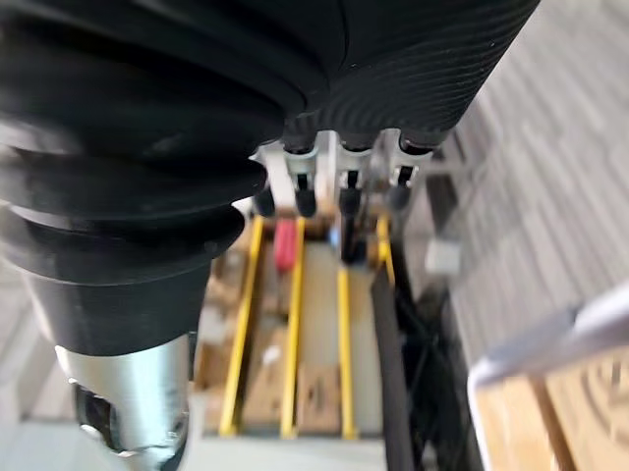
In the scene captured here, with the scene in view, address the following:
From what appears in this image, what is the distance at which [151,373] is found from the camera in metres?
0.116

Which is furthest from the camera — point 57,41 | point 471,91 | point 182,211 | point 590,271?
point 590,271

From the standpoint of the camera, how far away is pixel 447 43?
80mm

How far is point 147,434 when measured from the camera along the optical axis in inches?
5.90

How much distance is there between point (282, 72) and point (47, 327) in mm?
113

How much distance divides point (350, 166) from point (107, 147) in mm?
127

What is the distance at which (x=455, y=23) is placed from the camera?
76 mm

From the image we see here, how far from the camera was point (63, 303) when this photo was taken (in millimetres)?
87

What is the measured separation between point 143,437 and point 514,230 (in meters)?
1.233

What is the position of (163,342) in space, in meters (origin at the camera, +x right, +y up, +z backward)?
(-0.048, -0.031, -0.099)

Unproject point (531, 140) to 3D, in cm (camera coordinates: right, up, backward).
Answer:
(73.5, 35.4, -97.6)

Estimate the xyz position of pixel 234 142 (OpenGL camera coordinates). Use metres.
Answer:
(-0.017, 0.024, -0.068)

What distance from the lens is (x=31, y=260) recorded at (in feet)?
0.212

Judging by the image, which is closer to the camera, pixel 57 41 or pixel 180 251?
pixel 57 41

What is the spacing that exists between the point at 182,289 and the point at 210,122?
50mm

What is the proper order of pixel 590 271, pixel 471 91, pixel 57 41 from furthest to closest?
pixel 590 271 → pixel 471 91 → pixel 57 41

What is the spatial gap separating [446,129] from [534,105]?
45.35 inches

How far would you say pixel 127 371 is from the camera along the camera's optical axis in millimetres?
107

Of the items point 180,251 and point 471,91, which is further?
point 471,91

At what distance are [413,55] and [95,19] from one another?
0.074m

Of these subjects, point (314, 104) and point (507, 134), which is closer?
point (314, 104)

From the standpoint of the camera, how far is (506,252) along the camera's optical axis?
3.614 feet

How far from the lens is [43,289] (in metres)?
0.086
